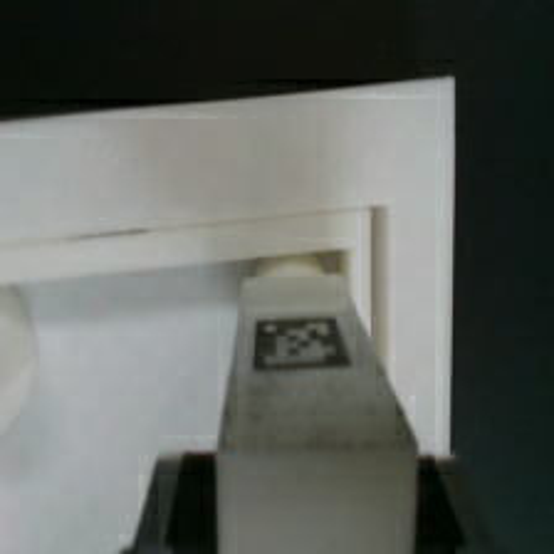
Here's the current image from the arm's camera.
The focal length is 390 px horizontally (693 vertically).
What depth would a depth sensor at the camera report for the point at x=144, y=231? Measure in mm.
roughly 119 mm
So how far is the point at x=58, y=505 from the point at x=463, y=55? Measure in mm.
roughly 184 mm
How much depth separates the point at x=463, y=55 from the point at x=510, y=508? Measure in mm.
roughly 23 mm
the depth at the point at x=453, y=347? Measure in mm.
roughly 153 mm
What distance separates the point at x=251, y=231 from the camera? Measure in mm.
roughly 119 mm
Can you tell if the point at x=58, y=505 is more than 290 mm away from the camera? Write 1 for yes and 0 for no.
0
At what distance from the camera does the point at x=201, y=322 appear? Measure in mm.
roughly 150 mm
